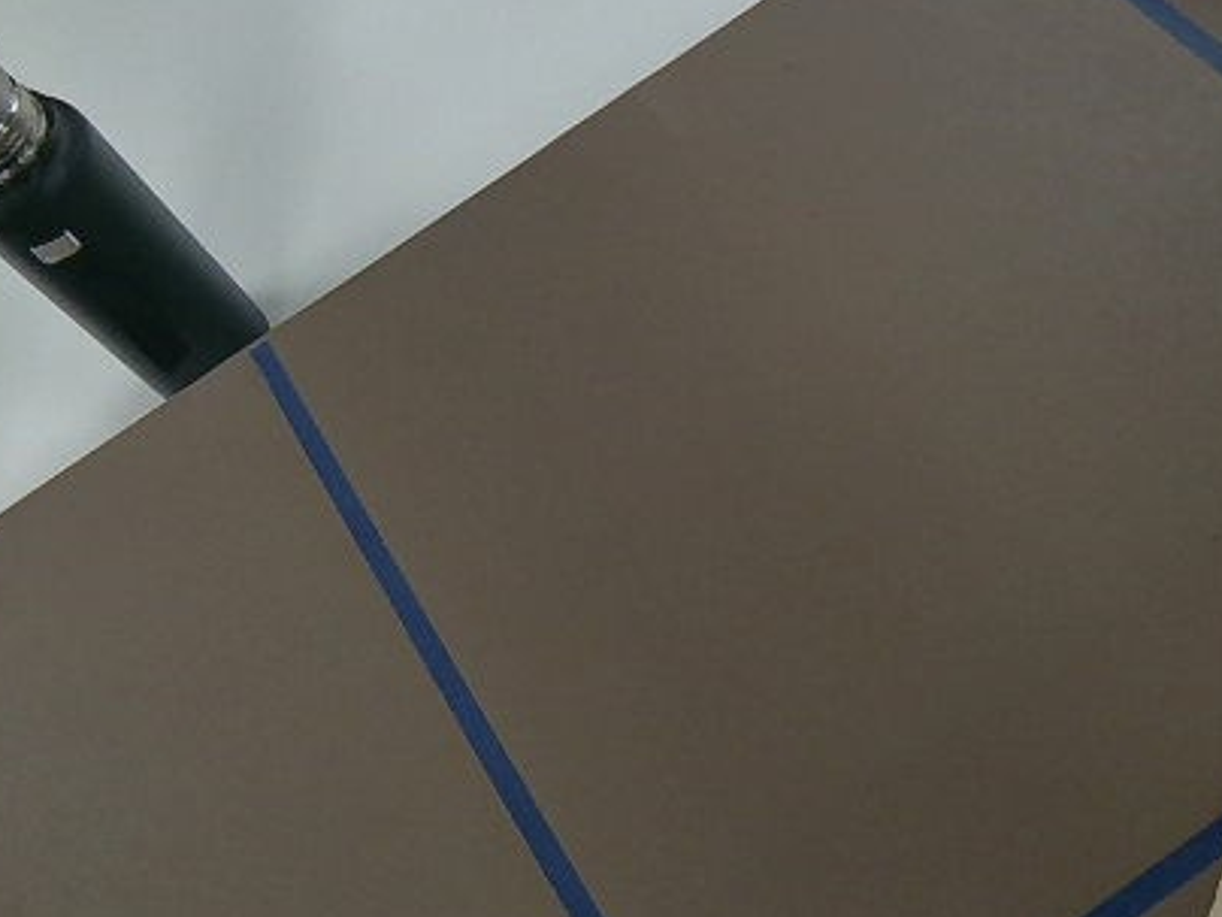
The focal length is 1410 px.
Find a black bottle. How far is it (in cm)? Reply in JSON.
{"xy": [31, 174], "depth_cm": 60.4}
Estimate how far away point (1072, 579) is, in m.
0.50
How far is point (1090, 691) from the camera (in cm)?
48.6
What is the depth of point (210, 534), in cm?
59.9
